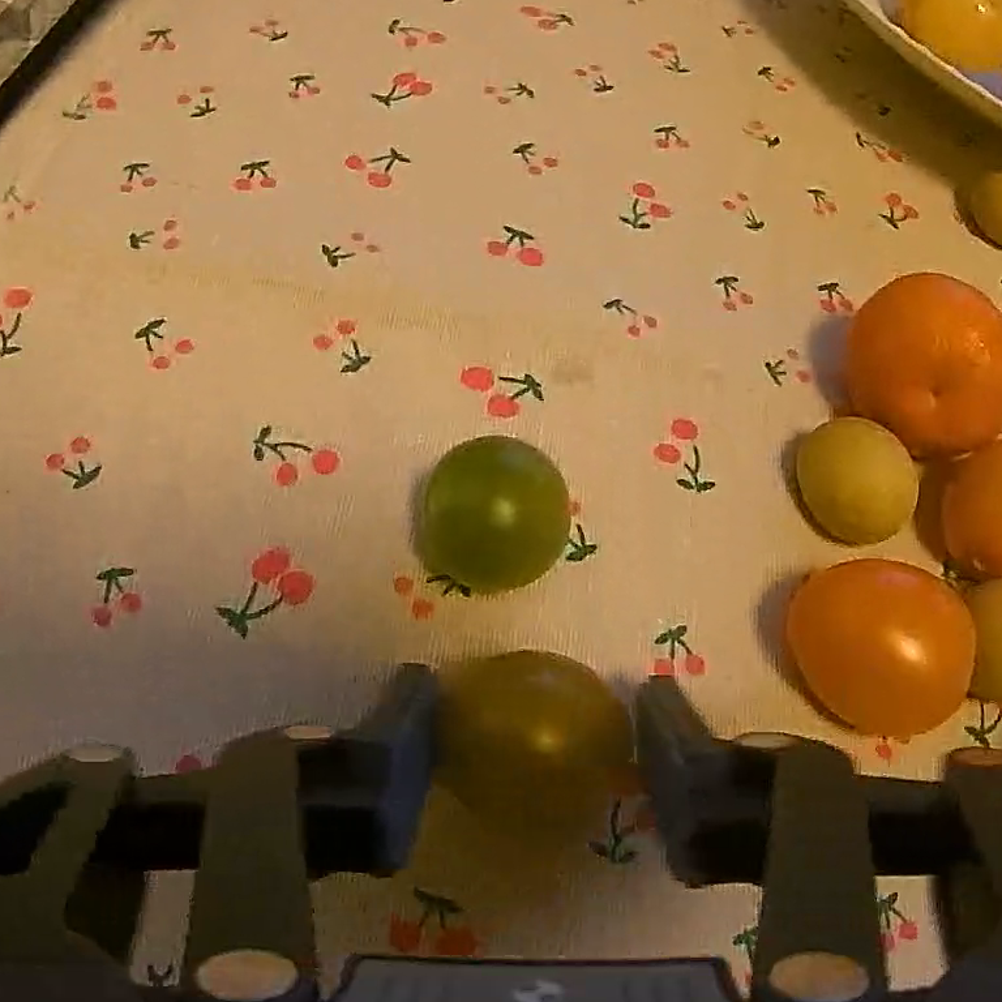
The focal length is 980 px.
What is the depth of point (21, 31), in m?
0.207
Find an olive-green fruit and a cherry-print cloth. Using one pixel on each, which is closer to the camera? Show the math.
Olive-green fruit: pixel (536, 733), depth ~ 14.6 cm
Cherry-print cloth: pixel (305, 205), depth ~ 22.6 cm
Depths: 14.6 < 22.6
Answer: olive-green fruit
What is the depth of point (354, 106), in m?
0.250
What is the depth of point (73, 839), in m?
0.073
